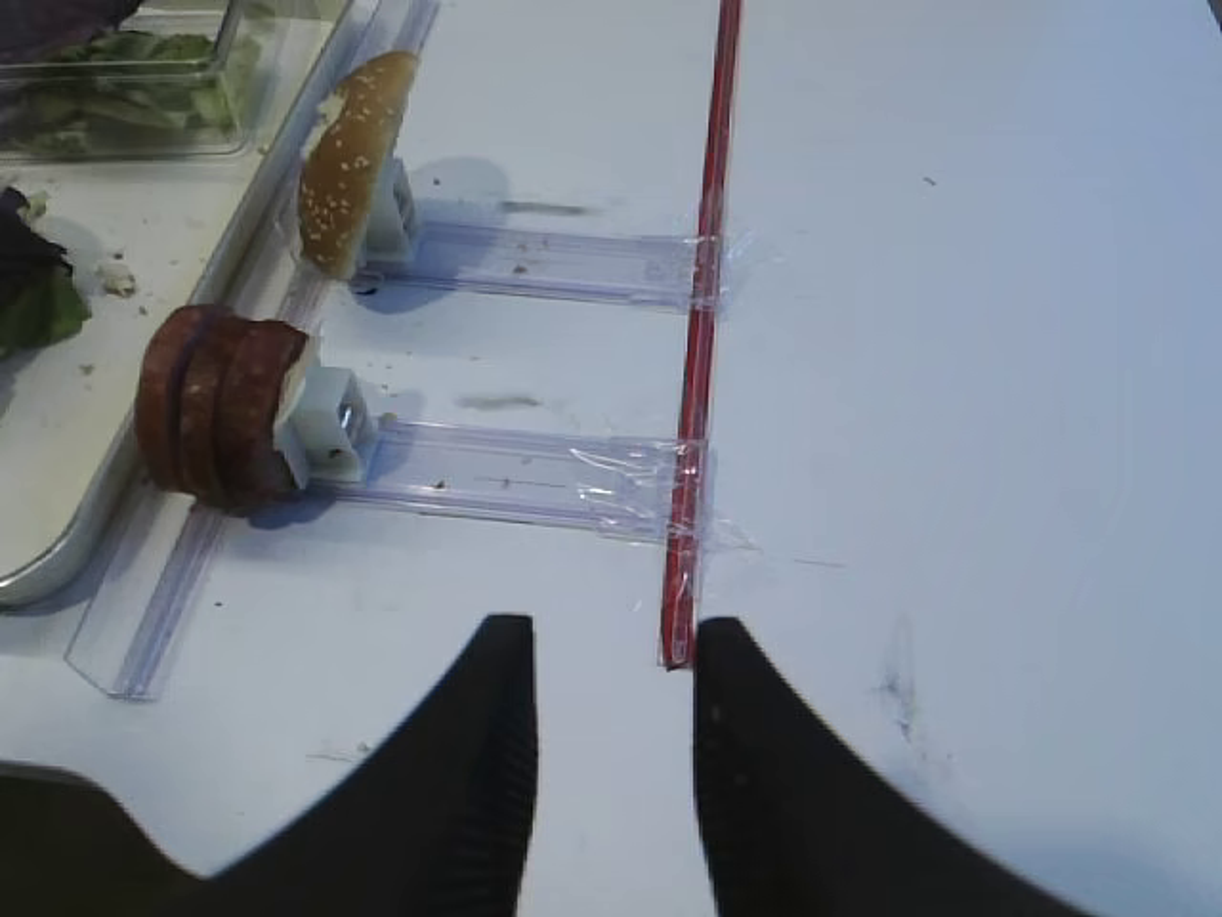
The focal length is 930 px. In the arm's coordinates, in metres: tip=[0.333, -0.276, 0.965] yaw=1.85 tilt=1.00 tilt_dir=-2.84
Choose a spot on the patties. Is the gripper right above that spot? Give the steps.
Patties: at (216, 405)
Going straight down, the gripper lands at: (633, 908)
Offset right in the picture ≈ -0.126 m
Offset up in the picture ≈ 0.131 m
Picture right, in the arm's axes = (cos(yaw), sin(yaw)) = (cos(1.85), sin(1.85)) = (-0.276, 0.961)
Picture up, in the arm's axes = (-sin(yaw), cos(yaw)) = (-0.961, -0.276)
Move = offset right × picture right + offset up × picture up = -0.126 × (-0.276, 0.961) + 0.131 × (-0.961, -0.276) = (-0.091, -0.157) m
New position = tip + move = (0.333, -0.276) + (-0.091, -0.157) = (0.242, -0.433) m
Distance to move = √((-0.091)² + (-0.157)²) = 0.181 m
Lined up (within 0.02 m)? 0.181 ≥ 0.02, so no
